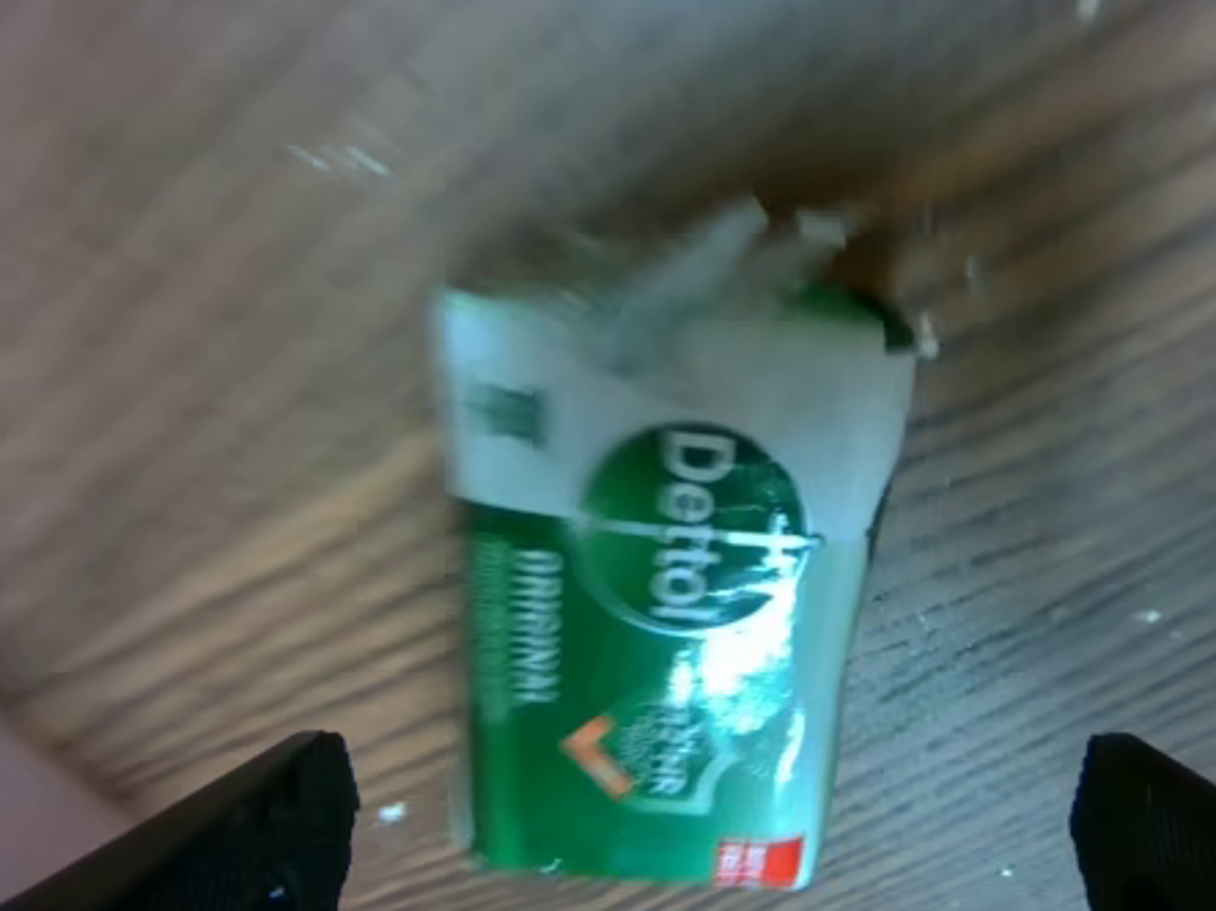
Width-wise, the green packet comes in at 0.050 meters.
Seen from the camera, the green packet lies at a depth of 0.100 meters.
